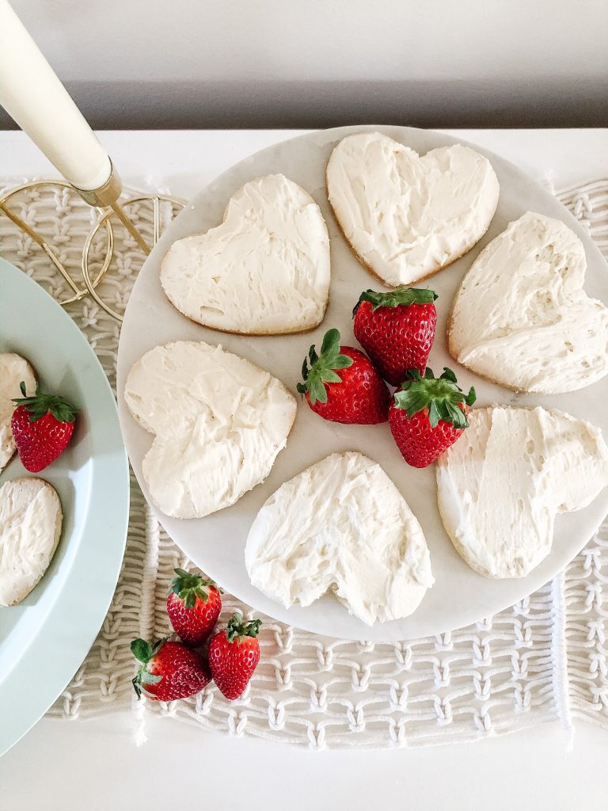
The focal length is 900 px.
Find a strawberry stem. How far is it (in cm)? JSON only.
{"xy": [435, 397], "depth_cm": 40.6}
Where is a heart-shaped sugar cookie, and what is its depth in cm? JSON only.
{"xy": [340, 542], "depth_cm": 42.8}
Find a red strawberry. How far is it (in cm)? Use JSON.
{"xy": [428, 416], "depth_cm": 40.5}
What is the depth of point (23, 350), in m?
0.53
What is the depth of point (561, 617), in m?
0.52
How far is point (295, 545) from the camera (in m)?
0.43
